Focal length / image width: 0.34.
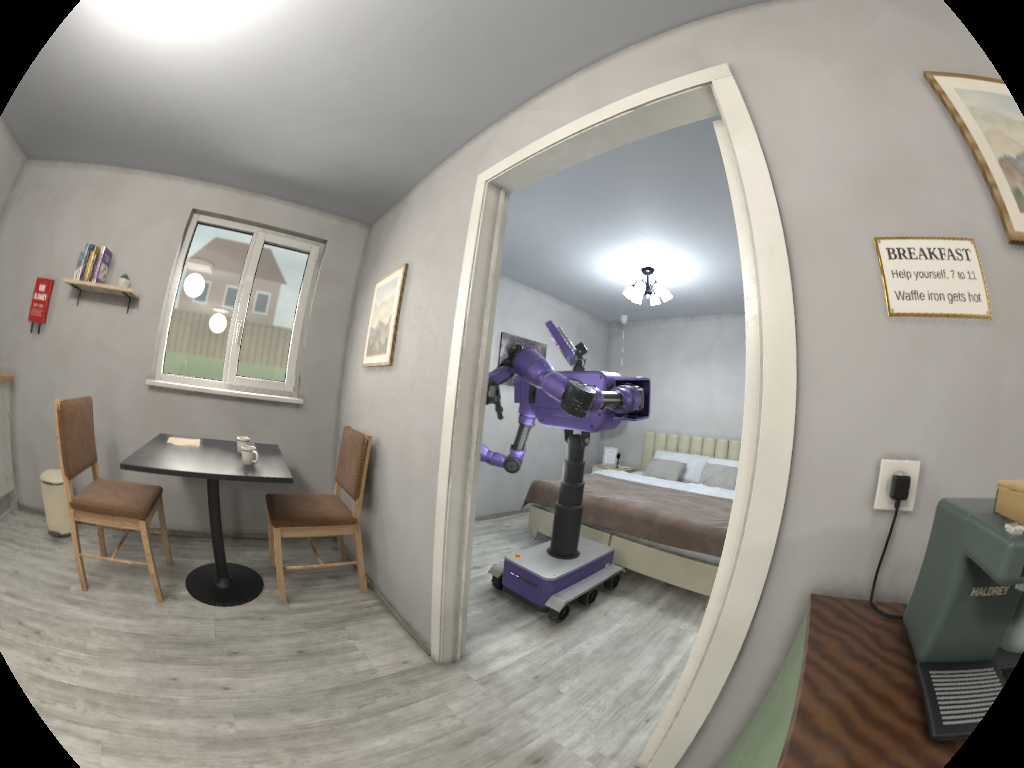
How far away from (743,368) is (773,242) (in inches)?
136.11

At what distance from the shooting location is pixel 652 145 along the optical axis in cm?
129.2

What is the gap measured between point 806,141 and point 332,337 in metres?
2.66

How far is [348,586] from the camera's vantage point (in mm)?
1612

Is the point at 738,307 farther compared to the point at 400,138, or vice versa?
the point at 738,307

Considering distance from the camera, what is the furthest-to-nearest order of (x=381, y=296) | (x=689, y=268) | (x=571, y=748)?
(x=689, y=268) → (x=381, y=296) → (x=571, y=748)

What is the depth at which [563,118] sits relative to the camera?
0.97m

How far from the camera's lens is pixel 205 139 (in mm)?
1063

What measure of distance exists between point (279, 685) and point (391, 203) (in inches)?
106.35

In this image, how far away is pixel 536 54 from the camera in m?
0.88

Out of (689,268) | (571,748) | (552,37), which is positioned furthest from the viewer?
(689,268)

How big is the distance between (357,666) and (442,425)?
1.10 meters

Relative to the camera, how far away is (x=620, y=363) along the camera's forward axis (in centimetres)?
448.8

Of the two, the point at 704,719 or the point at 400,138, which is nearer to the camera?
the point at 704,719

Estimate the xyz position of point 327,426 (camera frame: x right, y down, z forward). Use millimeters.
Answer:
(-1320, 304, 2241)

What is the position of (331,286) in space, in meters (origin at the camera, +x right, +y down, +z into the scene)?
(-1.308, -0.706, 2.224)

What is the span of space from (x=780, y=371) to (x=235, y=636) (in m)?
2.04

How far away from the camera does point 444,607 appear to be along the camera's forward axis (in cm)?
114.5

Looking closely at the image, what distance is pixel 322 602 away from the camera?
4.531 feet

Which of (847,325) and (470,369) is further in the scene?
(470,369)

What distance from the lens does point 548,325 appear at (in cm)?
185.1

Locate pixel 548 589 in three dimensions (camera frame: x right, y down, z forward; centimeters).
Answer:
(18.9, 106.6, 158.4)

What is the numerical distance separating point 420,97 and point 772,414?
1.69 m
